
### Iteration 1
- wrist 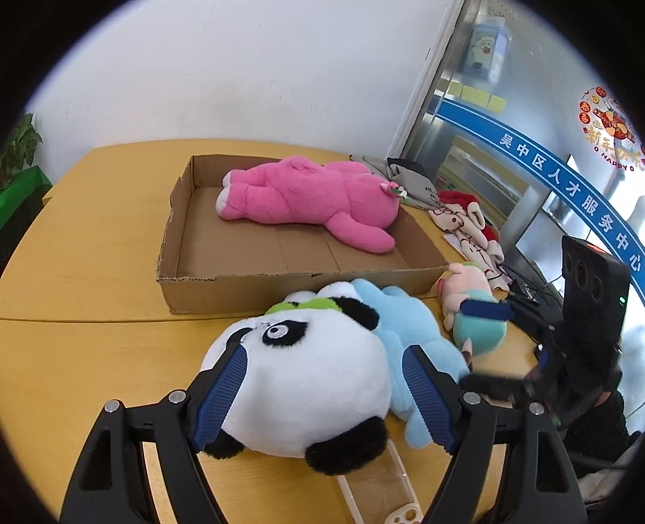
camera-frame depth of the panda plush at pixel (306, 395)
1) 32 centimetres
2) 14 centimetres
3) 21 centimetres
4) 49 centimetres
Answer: 2
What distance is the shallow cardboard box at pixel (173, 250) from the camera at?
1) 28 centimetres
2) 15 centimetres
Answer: 1
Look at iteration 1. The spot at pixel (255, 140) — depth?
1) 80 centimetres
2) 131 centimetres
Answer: 1
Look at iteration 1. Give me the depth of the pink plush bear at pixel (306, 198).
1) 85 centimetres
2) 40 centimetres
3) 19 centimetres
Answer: 2

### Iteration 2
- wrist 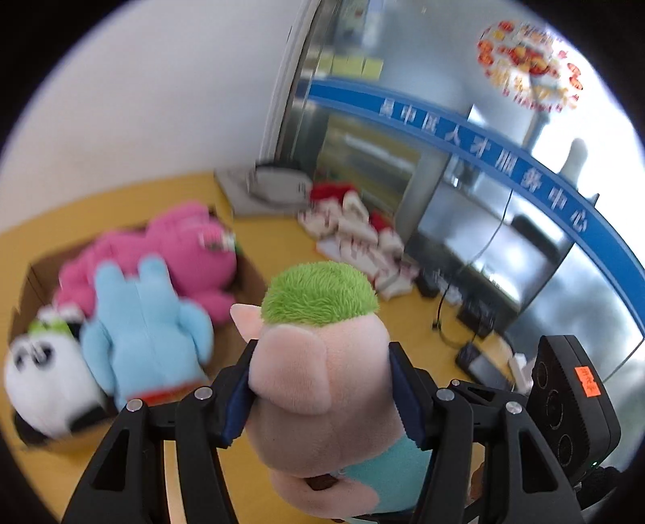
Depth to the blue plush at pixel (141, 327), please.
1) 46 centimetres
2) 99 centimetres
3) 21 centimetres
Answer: 3
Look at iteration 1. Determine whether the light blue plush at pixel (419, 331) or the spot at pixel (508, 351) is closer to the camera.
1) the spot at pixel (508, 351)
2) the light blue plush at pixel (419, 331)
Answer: 2
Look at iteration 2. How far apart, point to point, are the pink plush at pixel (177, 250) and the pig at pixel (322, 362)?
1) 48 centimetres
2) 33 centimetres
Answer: 2
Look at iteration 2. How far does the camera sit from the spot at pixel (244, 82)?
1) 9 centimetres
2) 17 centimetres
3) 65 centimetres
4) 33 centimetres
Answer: 3
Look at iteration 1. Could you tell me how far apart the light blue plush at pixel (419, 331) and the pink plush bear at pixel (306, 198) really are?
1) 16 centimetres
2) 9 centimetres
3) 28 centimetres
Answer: 3
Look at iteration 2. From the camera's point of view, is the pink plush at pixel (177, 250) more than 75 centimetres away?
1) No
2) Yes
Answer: 1
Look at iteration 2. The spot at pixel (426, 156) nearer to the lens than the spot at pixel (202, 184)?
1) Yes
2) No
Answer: 1
